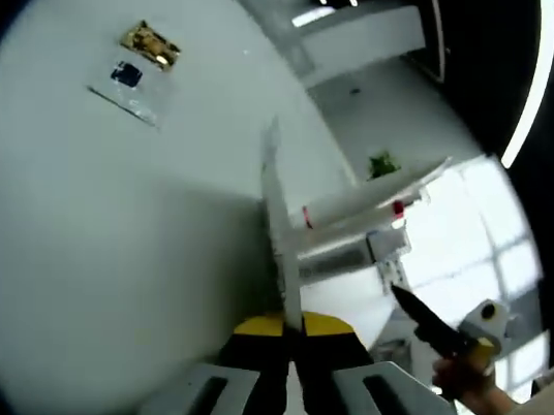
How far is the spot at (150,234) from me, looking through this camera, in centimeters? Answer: 10.1 cm
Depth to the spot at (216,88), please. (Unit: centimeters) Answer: 21.9 cm
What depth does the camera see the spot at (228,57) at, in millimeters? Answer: 287 mm
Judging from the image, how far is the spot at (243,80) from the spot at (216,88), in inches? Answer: 4.2 in
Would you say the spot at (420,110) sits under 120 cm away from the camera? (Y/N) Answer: N
